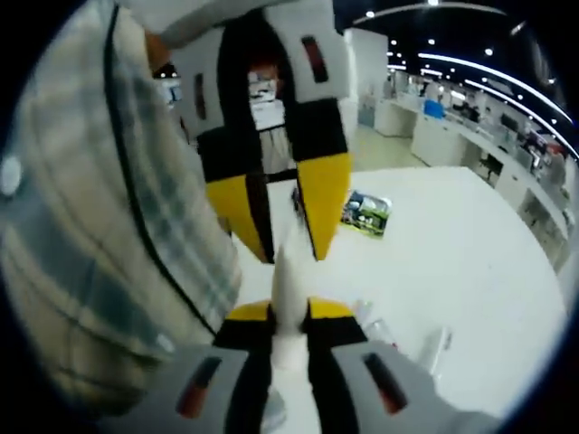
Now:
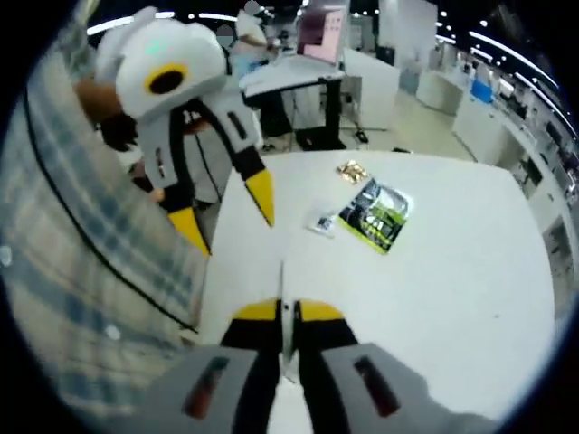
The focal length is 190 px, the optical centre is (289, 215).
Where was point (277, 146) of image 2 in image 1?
hidden
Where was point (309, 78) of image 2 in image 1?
hidden
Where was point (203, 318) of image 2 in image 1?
hidden
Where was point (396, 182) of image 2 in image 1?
[374, 191]
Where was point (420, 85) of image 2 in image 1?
[376, 117]
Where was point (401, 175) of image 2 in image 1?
[376, 186]
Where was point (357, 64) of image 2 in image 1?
hidden
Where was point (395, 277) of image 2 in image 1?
[394, 253]
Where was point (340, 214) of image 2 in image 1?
[337, 218]
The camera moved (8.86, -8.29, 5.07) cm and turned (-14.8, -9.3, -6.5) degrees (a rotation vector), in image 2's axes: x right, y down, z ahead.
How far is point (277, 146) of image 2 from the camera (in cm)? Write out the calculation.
Match in image 1: hidden, so can't triangulate
Estimated depth: about 162.0 cm
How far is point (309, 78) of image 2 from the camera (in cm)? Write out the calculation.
Match in image 1: hidden, so can't triangulate
Estimated depth: about 34.1 cm
